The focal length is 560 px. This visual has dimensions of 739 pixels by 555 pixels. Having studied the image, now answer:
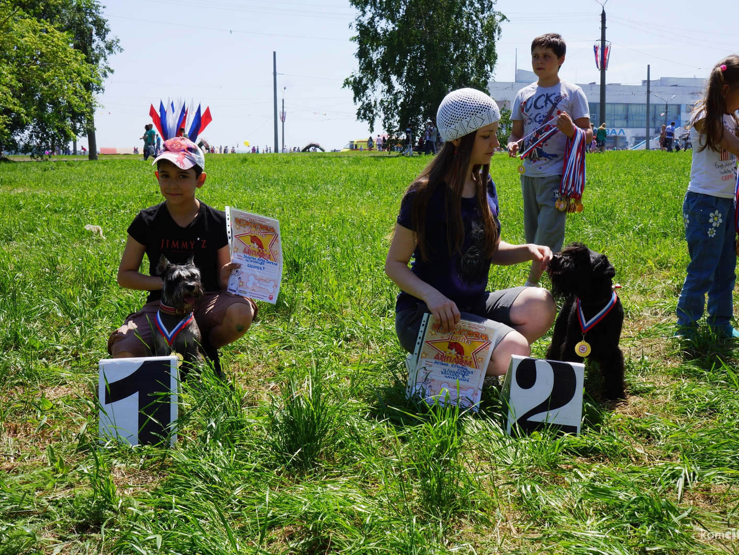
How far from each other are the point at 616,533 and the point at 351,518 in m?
0.99

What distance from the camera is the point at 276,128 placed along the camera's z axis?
62.1m

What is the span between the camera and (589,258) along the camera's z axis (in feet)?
10.5

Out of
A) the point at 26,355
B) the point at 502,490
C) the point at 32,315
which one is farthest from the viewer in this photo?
the point at 32,315

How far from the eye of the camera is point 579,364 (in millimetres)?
2813

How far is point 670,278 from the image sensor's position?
18.2 ft

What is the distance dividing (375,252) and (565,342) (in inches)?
127

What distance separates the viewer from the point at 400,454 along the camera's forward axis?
8.42 feet

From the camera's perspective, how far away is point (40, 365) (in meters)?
3.69

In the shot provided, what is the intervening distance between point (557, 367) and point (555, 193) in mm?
2257

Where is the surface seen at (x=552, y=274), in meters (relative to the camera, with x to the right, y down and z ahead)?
(1.07, -0.02, 3.28)

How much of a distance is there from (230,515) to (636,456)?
187cm

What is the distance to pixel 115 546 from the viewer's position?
204 centimetres

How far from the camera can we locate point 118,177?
1681 centimetres

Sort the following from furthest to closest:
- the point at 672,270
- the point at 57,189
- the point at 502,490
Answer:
the point at 57,189 → the point at 672,270 → the point at 502,490

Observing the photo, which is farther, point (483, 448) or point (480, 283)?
point (480, 283)

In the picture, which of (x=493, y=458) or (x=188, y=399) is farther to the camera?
(x=188, y=399)

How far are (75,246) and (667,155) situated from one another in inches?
965

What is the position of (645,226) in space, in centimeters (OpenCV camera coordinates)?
(383, -71, 772)

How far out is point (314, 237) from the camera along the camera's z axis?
23.8ft

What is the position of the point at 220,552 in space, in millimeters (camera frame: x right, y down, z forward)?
(-511, 944, 1948)

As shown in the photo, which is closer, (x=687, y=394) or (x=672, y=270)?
(x=687, y=394)

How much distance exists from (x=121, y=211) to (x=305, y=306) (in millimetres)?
6075
